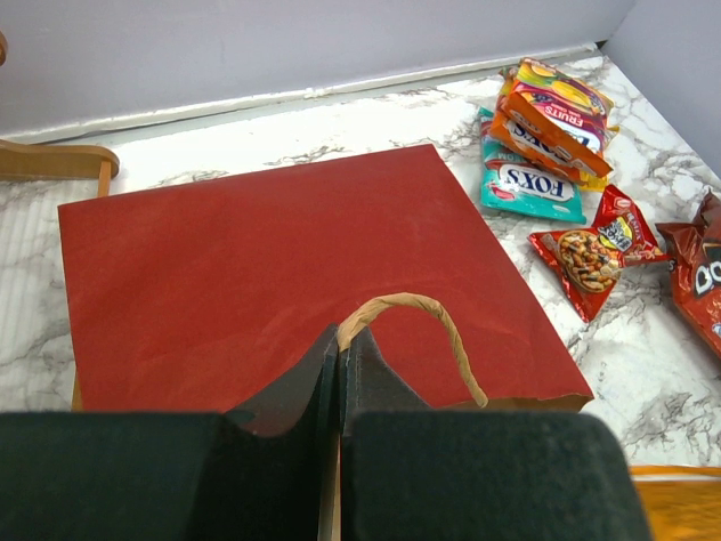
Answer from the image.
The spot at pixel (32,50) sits 42.6 cm from the camera.
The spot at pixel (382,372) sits 9.8 cm from the camera.
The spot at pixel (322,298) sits 29.3 cm from the camera.
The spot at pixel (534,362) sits 27.5 cm from the camera.
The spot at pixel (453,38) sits 63.2 cm from the camera.
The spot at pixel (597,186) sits 55.2 cm from the camera.
